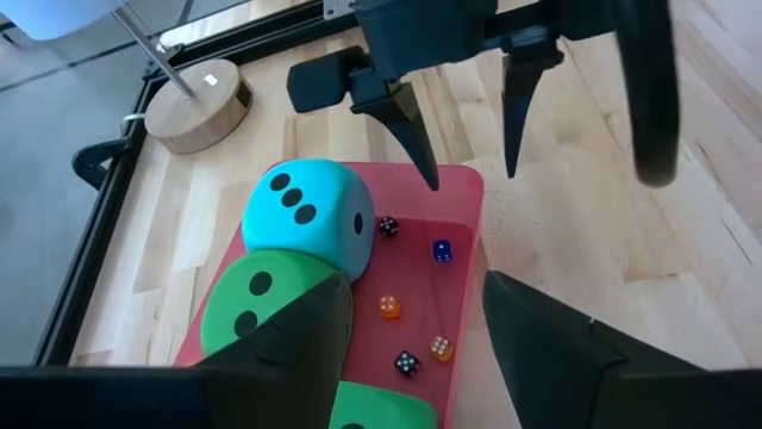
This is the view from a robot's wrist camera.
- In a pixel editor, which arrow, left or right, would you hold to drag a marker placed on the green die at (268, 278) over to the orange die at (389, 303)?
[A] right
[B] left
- [A] right
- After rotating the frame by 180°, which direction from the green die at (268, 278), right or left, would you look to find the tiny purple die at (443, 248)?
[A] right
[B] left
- [B] left
